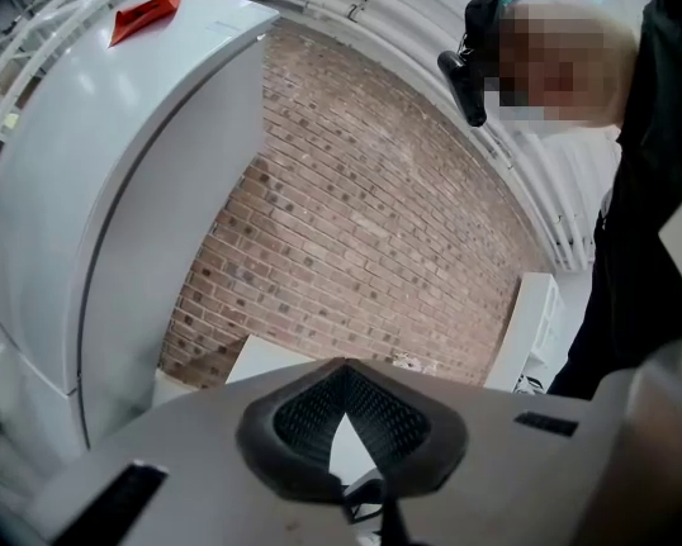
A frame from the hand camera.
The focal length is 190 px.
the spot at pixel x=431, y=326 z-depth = 107.7 cm
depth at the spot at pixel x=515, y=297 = 140.8 cm
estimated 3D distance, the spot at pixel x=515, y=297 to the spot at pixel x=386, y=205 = 158.5 cm
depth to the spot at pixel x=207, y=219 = 59.2 cm
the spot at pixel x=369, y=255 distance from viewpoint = 92.5 cm
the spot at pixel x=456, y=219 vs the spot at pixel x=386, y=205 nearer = The spot at pixel x=386, y=205
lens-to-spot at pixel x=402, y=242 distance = 98.0 cm
